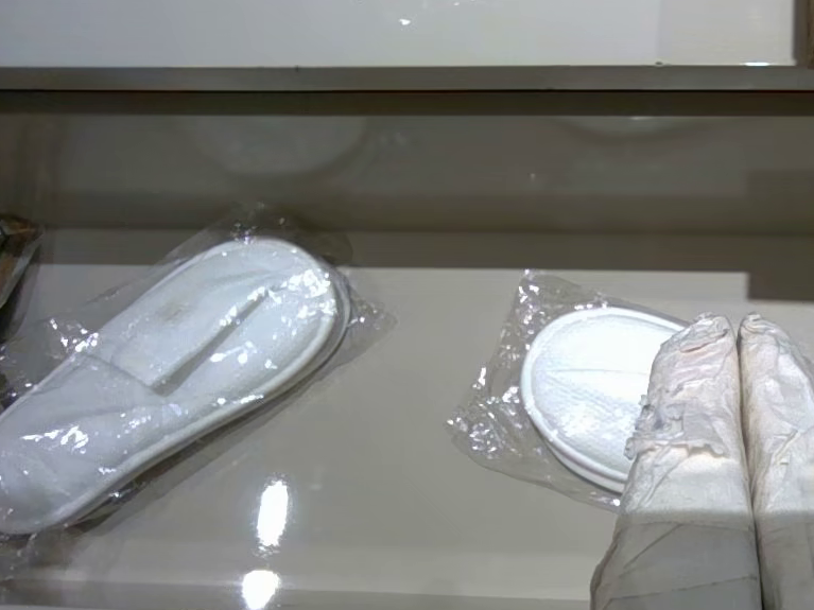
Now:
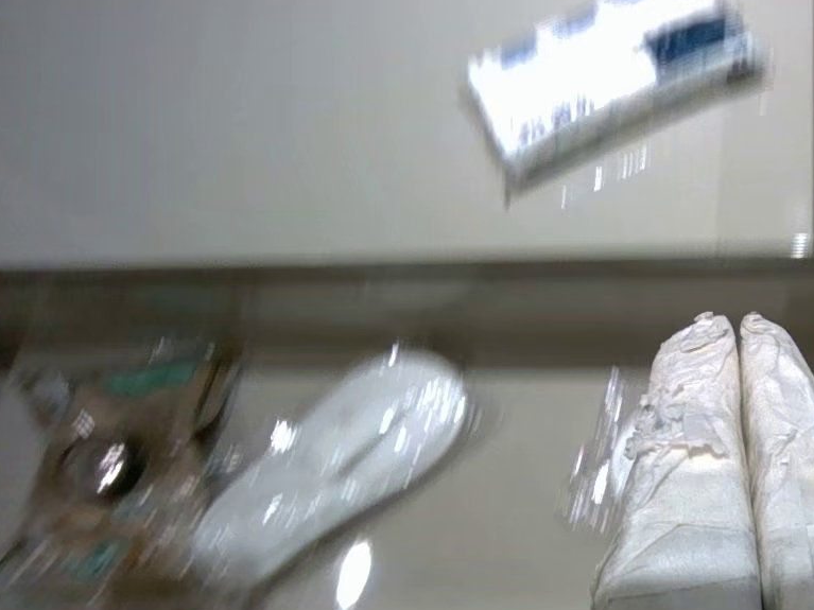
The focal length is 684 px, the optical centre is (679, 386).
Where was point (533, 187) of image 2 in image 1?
out of view
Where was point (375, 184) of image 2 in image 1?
out of view
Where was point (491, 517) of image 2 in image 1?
[372, 443]
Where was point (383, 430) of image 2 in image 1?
[224, 332]
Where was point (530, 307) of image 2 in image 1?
[411, 168]
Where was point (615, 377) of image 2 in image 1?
[531, 271]
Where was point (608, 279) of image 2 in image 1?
[509, 122]
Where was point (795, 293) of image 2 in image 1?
[754, 157]
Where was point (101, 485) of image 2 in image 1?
out of view
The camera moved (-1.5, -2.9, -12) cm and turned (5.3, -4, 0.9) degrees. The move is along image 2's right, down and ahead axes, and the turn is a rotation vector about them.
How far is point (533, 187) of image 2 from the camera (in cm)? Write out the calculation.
Match in image 1: out of view, so can't triangulate
Estimated depth ≈ 48.1 cm
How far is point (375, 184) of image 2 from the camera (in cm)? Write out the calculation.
Match in image 1: out of view, so can't triangulate
Estimated depth ≈ 49.6 cm
